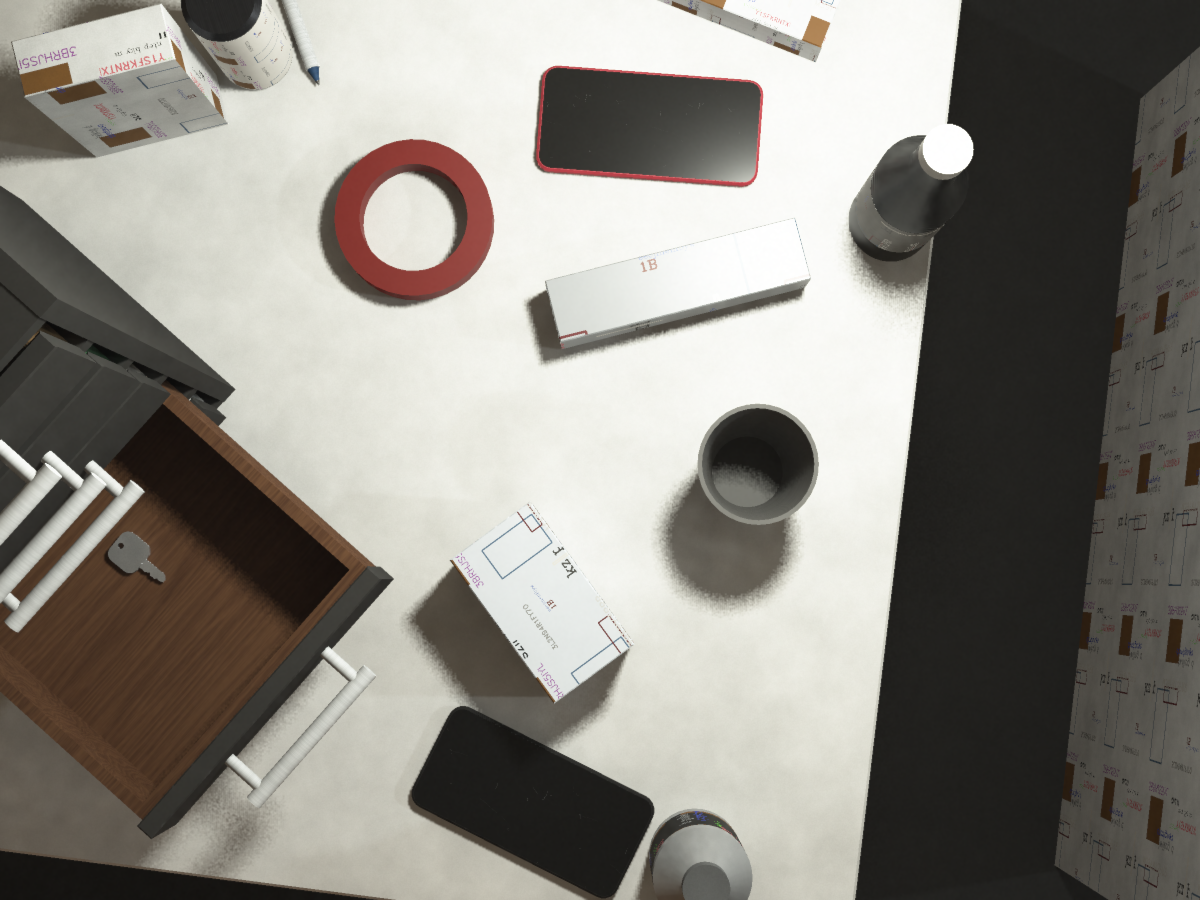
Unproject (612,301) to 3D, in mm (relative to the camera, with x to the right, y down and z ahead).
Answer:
(9, -103, 1337)

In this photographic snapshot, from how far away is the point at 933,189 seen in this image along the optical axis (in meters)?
1.196

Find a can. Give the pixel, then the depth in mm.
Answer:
(242, 39), 1266 mm

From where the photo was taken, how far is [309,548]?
126.5 cm

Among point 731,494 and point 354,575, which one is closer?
point 354,575

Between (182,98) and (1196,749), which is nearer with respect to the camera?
(182,98)

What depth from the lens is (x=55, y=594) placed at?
4.146 ft

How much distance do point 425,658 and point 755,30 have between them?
1.647 feet

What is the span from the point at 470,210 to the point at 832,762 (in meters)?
0.464

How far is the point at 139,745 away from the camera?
1257 millimetres

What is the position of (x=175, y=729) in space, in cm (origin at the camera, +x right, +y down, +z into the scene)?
(-27.6, 18.2, 125.8)

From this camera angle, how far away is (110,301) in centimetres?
117.9

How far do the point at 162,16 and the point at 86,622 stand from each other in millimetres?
392

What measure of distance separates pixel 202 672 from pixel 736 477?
1.286 feet

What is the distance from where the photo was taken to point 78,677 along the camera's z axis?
1260 millimetres

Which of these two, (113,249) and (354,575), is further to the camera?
(113,249)

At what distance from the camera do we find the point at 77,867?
215.1 cm

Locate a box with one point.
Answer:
[678, 283]

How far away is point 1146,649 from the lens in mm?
1901
